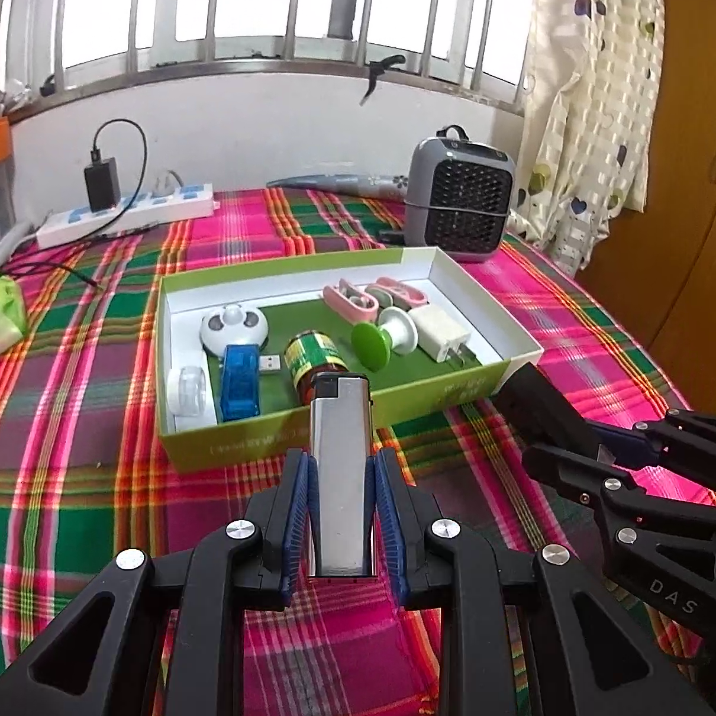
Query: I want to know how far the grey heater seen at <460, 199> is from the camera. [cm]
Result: 31.8 cm
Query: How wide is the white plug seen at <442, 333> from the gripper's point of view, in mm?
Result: 46 mm
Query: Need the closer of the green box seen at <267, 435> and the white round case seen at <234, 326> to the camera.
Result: the green box
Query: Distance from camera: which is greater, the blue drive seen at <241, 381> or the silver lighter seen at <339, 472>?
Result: the blue drive
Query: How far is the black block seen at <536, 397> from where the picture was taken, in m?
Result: 0.146 m
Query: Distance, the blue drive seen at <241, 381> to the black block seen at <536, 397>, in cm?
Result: 15.4 cm
